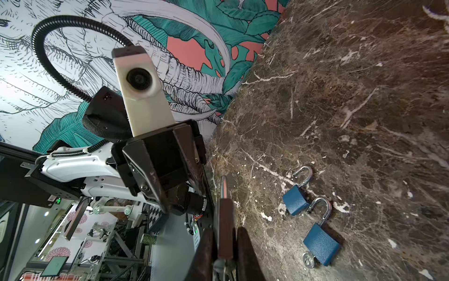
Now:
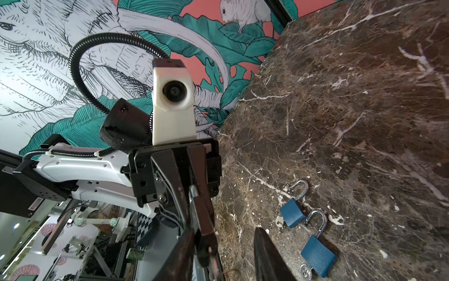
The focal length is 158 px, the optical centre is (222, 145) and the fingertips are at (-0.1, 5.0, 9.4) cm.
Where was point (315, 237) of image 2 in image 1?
[318, 225]
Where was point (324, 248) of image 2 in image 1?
[327, 237]
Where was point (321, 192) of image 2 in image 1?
[326, 178]
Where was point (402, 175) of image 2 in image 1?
[419, 157]
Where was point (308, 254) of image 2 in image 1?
[310, 243]
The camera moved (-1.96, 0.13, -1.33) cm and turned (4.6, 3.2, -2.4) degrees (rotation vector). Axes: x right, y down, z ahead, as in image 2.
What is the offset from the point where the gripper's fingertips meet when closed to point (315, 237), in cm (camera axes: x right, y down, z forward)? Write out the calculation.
Match in image 1: (318, 225)
Lens distortion: small
Without the rotation = (318, 225) rotated by (-4.6, -3.2, 2.4) degrees = (307, 243)
Shift in x = 307 − 315 = -8 px, too small to triangulate
Depth ≈ 24.2 cm
Right of the camera ≈ 14.3 cm
Down from the camera ≈ 13.2 cm
Offset = (right, down, depth) − fingertips = (14.3, 13.2, 24.2) − (-0.1, 5.0, 9.4) = (14.4, 8.2, 14.8) cm
Would the fingertips close on that exact spot? no
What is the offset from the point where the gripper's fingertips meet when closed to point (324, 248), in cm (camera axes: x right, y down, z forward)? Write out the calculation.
Match in image 1: (327, 237)
Lens distortion: small
Without the rotation = (327, 237) rotated by (-4.6, -3.2, 2.4) degrees = (316, 256)
Shift in x = 316 − 324 = -8 px, too small to triangulate
Depth ≈ 22.3 cm
Right of the camera ≈ 14.4 cm
Down from the camera ≈ 13.7 cm
Offset = (right, down, depth) − fingertips = (14.4, 13.7, 22.3) − (-0.1, 5.0, 9.4) = (14.5, 8.7, 12.9) cm
Would the fingertips close on that exact spot? no
